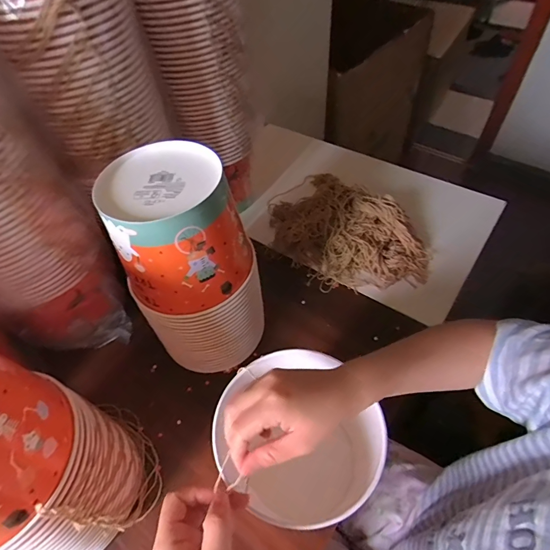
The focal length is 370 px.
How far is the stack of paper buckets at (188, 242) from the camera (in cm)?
48.7
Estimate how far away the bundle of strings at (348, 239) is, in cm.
66.9
